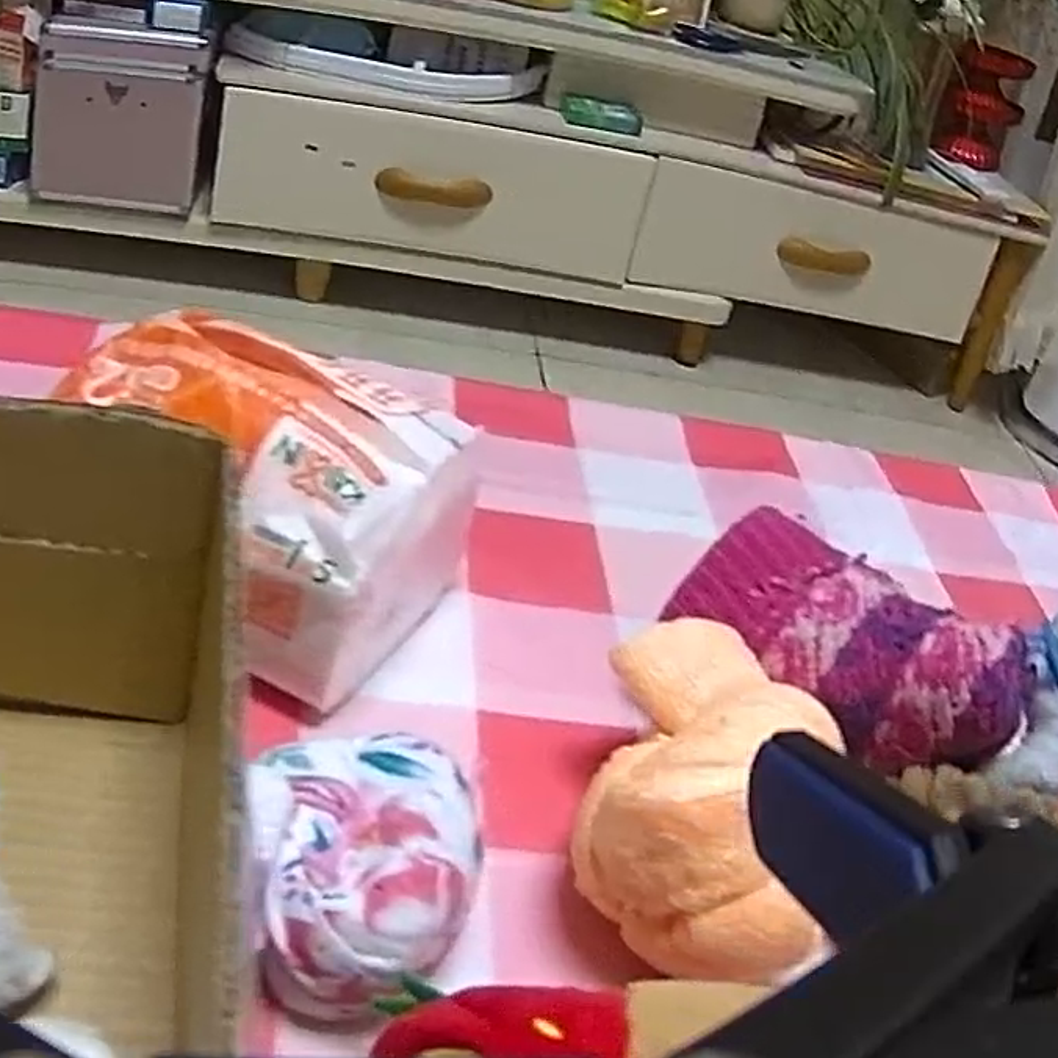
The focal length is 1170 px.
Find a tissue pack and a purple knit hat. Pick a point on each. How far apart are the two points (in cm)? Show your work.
Tissue pack: at (338, 500), depth ≈ 31.3 cm
Purple knit hat: at (855, 656), depth ≈ 30.8 cm
Difference across the image ≈ 15.2 cm
Depth difference = 31.3 − 30.8 = 0.5 cm
Distance = √(difference across the image² + depth difference²) = √(15.2² + 0.5²) = 15.2 cm
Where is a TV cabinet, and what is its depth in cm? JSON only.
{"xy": [385, 124], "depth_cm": 132.3}
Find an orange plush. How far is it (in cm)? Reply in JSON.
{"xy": [698, 828], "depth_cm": 24.4}
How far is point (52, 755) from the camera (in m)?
0.302
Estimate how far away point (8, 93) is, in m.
1.315
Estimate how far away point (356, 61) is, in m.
1.316
